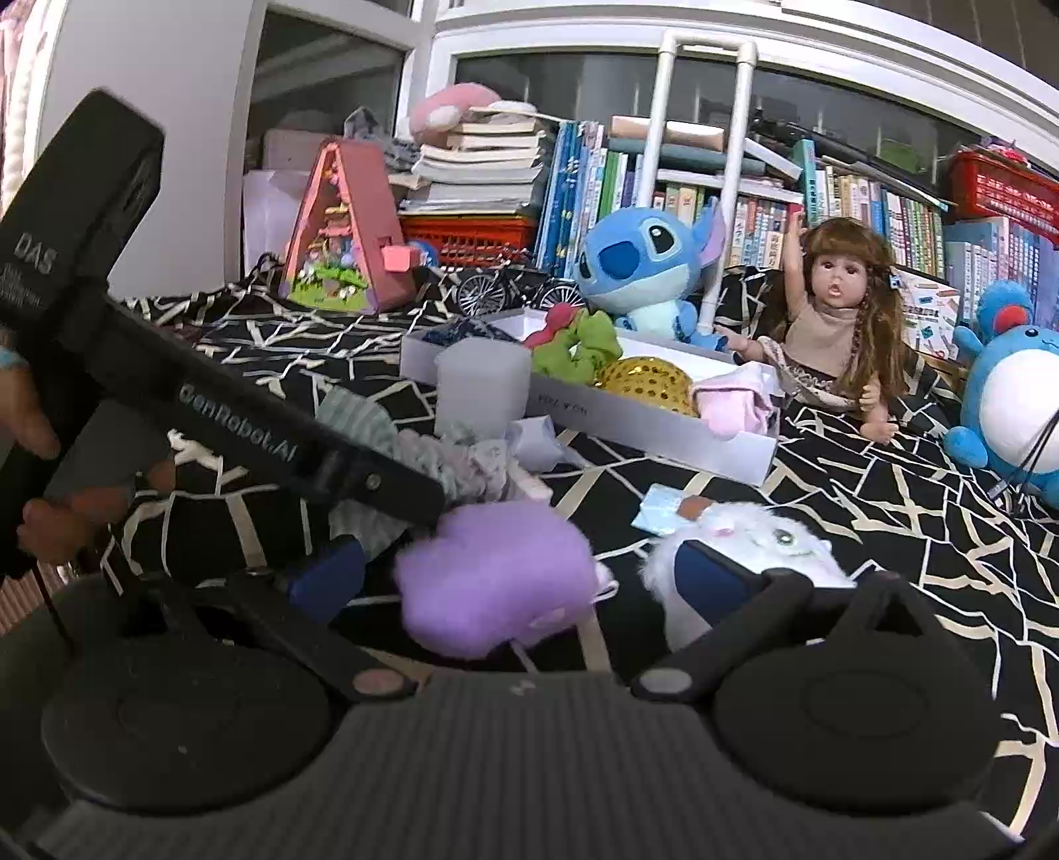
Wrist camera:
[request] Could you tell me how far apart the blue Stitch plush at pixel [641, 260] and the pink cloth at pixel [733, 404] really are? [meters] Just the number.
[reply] 0.239
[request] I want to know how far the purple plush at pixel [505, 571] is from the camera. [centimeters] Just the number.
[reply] 16.0
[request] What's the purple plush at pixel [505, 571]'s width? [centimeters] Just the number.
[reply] 6.9
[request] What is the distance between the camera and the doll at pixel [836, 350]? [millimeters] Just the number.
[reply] 466
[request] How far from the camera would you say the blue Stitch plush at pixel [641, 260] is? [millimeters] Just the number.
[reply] 502
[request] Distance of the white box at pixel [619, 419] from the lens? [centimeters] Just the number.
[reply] 33.1
